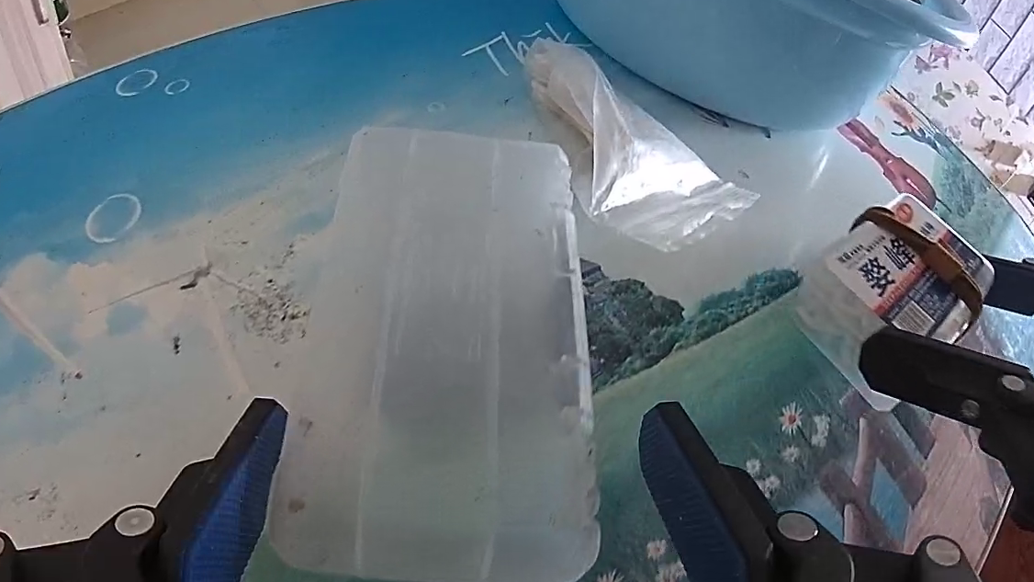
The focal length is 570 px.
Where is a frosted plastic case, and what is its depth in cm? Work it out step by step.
Position in the image: (453, 341)
Opposite edges: (299, 346), (590, 372)
Apparent size = sqrt((590 - 299)**2 + (372 - 346)**2) = 292 px
Real size ~ 7.5 cm
Distance = focal length * real size / apparent size = 570 * 7.5 / 292 = 14.6 cm
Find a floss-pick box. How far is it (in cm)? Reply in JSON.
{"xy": [893, 277], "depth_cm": 13.2}
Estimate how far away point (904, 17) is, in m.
0.131
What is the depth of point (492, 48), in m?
0.239
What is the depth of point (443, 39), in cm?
23.9
